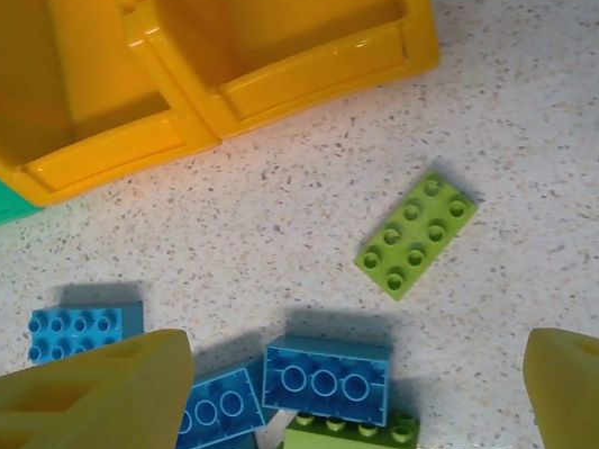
open gripper how much for the lime brick?
3.2 centimetres
How much does the lime brick measure along its longest side?
6.4 centimetres
